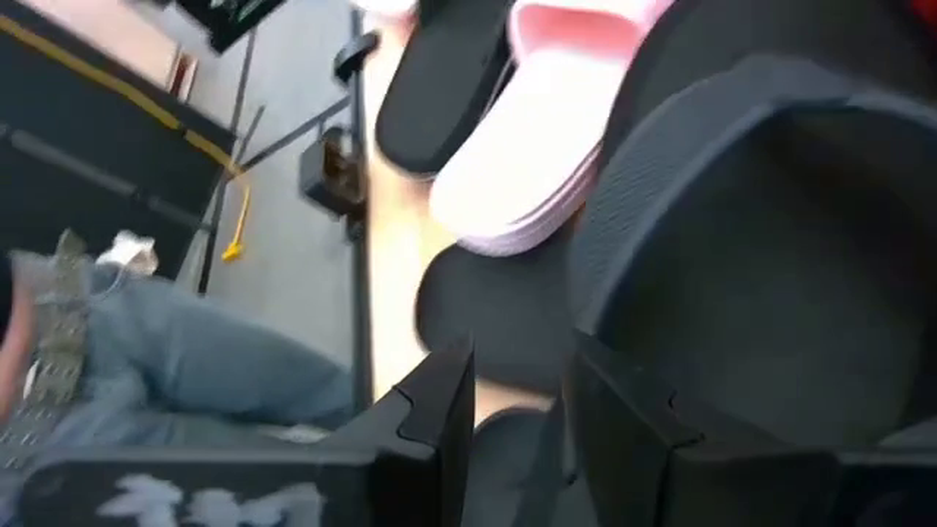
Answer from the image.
[request] Determine which of the black slide at column 450, row 75 and the strap at column 710, row 114 is farther from the gripper's fingertips and name it.
[reply] the black slide
[request] Which way across the photo must the strap at column 710, row 114 be dragged so that it reaches the pink slide at column 516, row 177? Answer right or left.
[reply] left
[request] In camera depth, does carrying the strap at column 710, row 114 to the pink slide at column 516, row 177 take it farther from the lens or closer to the lens?
[reply] farther
[request] Which vertical direction in the frame gets the pink slide at column 516, row 177 over to the black slide at column 450, row 75?
[reply] up
